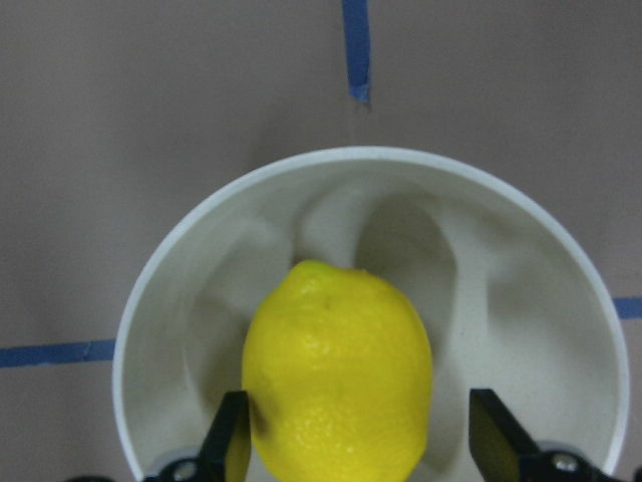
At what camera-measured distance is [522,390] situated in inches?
6.72

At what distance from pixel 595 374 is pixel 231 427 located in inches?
4.23

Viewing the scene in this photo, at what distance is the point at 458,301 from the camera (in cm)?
20.0

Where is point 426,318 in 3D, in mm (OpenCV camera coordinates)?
(45, 34, 204)

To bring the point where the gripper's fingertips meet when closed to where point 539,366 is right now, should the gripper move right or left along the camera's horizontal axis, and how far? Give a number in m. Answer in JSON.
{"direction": "right", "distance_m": 0.064}

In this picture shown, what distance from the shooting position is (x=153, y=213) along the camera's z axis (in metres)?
0.204

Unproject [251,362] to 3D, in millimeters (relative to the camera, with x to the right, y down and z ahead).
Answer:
(-25, 42, 162)

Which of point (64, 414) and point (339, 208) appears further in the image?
point (64, 414)

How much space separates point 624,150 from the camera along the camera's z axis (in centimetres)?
18.6

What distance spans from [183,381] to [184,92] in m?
0.115

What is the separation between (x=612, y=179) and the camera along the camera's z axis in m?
0.189

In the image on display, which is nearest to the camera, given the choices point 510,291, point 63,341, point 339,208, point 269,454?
point 269,454

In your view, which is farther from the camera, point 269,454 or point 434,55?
point 434,55

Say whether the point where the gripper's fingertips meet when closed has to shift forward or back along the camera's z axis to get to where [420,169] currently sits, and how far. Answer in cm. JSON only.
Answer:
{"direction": "back", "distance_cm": 2.8}

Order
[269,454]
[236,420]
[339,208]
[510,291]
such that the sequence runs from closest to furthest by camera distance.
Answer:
[236,420], [269,454], [510,291], [339,208]

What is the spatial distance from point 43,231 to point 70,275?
23 millimetres

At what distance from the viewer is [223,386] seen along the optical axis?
0.189 metres

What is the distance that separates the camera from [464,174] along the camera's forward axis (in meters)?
0.123

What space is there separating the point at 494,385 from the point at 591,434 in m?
0.048

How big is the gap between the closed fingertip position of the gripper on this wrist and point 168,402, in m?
0.065

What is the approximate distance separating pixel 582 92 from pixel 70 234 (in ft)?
0.733

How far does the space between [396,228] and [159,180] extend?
10.4 cm

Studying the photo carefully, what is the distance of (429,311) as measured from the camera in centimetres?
20.4

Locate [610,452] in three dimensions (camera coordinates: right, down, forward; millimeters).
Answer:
(83, 61, 134)

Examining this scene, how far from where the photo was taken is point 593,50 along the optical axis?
18.0cm

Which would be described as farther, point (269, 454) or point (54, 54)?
point (54, 54)

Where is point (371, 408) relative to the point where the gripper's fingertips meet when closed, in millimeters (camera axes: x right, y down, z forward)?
(3, -6, -16)
